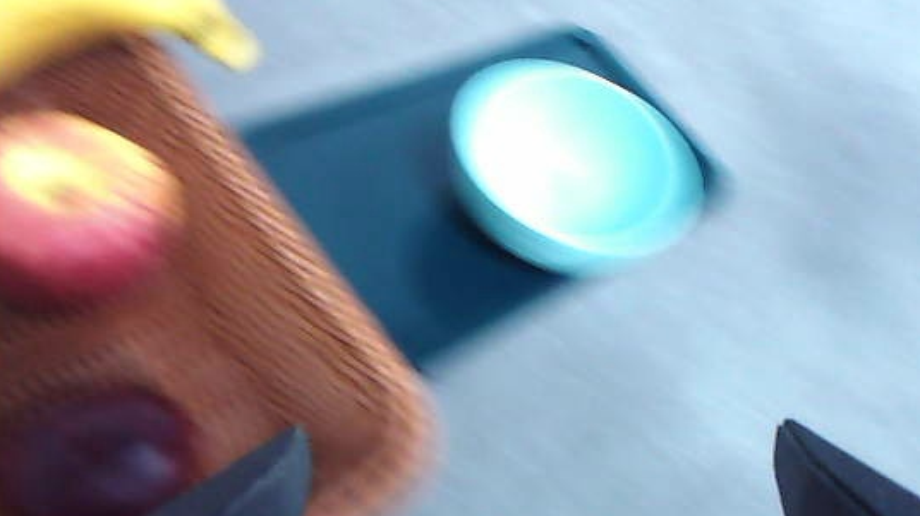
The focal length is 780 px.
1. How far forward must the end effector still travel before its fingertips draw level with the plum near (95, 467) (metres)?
Around 0.095 metres.
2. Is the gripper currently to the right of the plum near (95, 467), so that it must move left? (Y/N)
Y.
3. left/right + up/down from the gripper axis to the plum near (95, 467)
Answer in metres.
Left by 0.137 metres / down by 0.071 metres.
